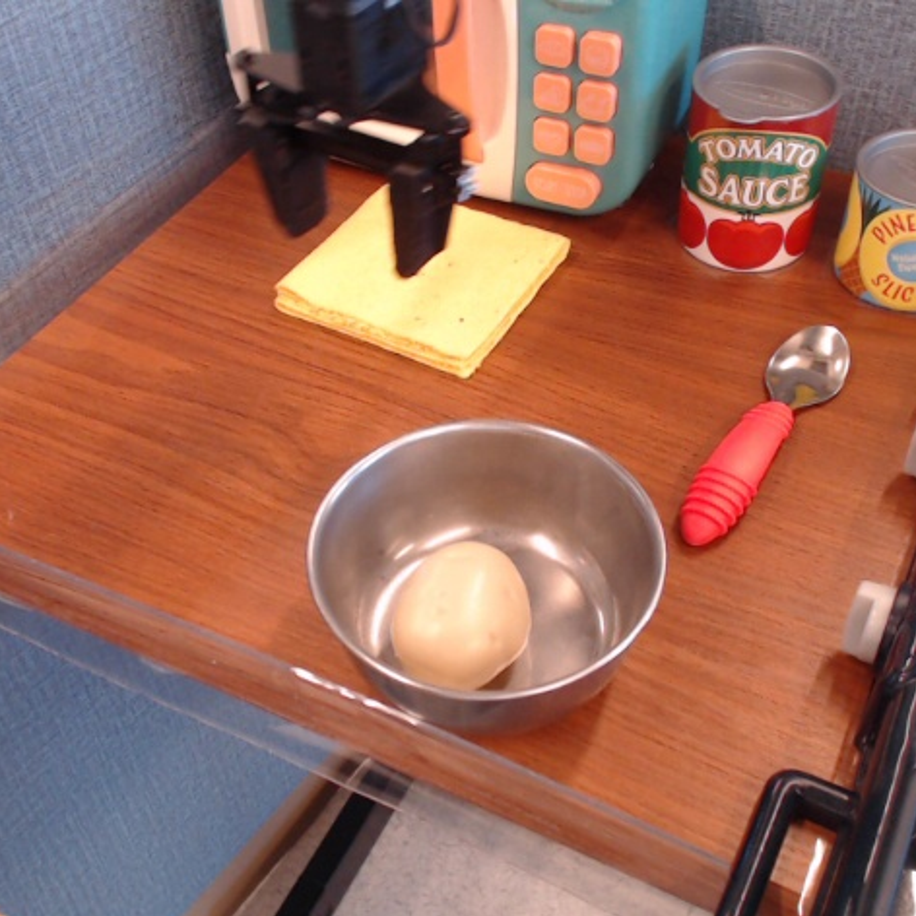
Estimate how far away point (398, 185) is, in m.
0.42
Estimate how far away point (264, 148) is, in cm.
44.2
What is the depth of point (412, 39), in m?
0.42
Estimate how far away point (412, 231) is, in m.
0.43
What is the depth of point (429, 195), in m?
0.42
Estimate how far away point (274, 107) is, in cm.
43.9
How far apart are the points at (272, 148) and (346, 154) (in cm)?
2.9
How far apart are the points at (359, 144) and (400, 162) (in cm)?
1.8
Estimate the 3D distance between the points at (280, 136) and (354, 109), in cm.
4.2
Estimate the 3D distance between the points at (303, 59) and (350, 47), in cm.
2.3
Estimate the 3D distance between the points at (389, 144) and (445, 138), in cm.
2.4
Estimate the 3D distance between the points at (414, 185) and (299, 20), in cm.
6.6
